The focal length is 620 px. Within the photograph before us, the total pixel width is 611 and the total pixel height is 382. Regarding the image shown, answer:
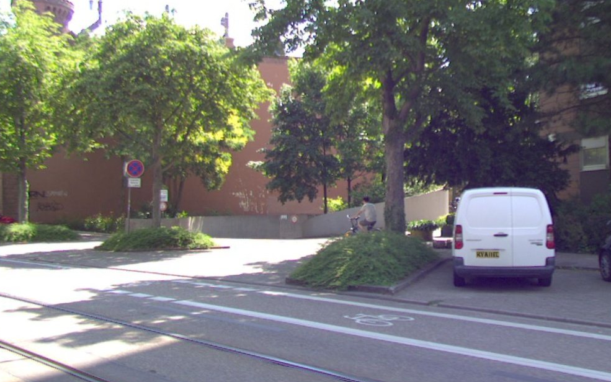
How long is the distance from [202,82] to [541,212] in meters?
16.8

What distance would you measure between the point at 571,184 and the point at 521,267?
29.8 ft

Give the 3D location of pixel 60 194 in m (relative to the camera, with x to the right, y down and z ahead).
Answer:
(-16.07, 0.23, 42.92)

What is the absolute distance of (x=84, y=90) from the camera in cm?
2189

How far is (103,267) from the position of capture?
17222 mm

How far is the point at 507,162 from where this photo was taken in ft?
54.4

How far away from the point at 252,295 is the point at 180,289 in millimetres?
1648

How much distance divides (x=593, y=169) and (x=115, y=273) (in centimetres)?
1734

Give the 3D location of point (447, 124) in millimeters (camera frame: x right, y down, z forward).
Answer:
(4315, -1952, 18464)

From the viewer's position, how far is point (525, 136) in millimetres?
18059

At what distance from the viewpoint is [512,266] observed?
10.0 m

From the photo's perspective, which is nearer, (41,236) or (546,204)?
(546,204)

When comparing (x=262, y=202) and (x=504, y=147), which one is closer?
(x=504, y=147)

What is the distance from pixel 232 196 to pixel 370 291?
3617 cm

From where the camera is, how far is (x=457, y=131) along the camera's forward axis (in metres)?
18.0

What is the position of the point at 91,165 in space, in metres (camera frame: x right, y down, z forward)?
(-14.28, -1.64, 43.48)

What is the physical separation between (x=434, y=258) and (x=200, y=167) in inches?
1010

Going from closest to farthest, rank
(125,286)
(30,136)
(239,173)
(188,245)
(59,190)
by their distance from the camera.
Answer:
(125,286), (188,245), (30,136), (59,190), (239,173)

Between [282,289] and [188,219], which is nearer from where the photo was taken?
[282,289]

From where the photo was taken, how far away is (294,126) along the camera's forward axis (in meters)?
35.7

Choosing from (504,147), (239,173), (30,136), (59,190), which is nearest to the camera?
(504,147)

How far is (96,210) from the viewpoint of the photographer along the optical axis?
4347 cm

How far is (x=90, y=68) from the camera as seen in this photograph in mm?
24553
